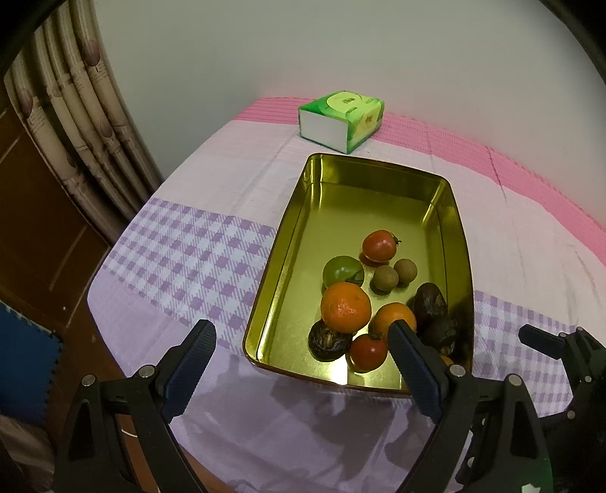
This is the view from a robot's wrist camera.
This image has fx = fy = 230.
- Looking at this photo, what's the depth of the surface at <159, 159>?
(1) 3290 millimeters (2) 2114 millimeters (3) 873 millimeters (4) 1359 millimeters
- 3
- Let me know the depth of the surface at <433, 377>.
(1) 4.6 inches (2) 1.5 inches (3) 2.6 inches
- 3
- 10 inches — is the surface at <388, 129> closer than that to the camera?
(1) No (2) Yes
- 1
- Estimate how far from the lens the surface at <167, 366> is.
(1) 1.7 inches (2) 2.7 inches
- 2
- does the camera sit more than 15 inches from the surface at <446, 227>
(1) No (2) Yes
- 1
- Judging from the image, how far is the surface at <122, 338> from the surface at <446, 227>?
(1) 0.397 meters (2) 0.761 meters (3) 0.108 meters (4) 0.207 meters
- 1
